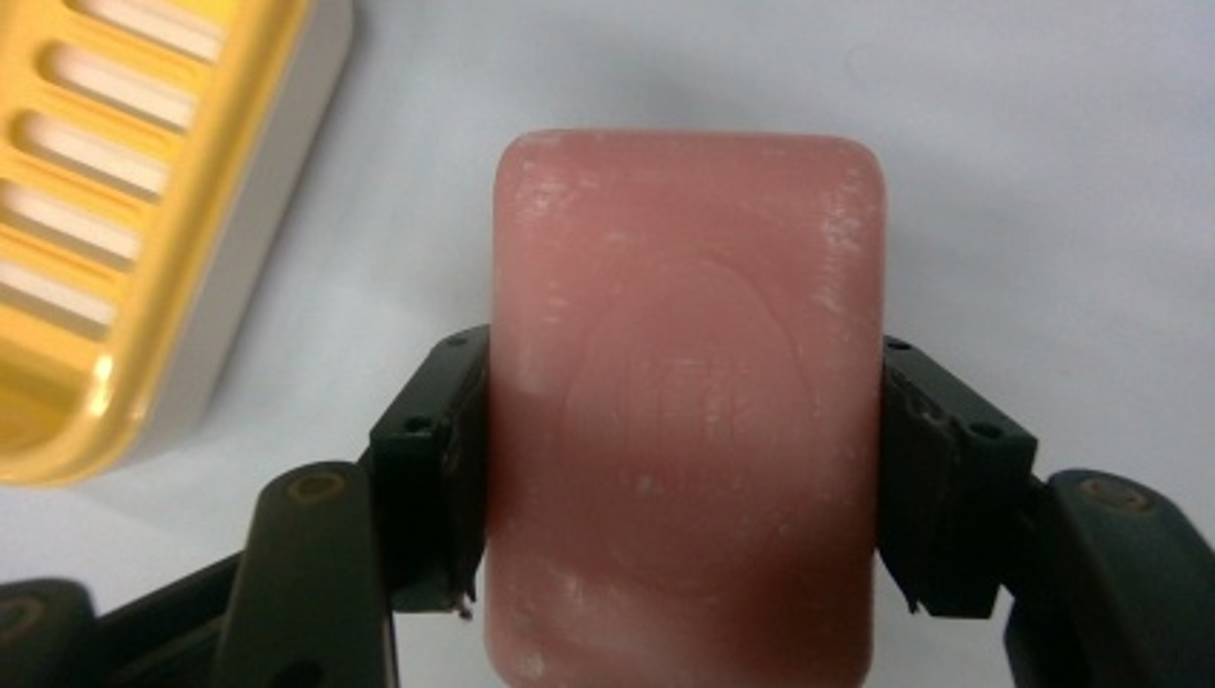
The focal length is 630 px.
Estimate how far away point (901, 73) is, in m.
0.149
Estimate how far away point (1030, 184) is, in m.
0.149
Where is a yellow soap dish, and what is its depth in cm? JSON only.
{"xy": [130, 216], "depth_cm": 14.4}
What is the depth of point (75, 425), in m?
0.117
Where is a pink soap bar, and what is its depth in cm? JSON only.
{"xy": [686, 399], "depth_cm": 6.7}
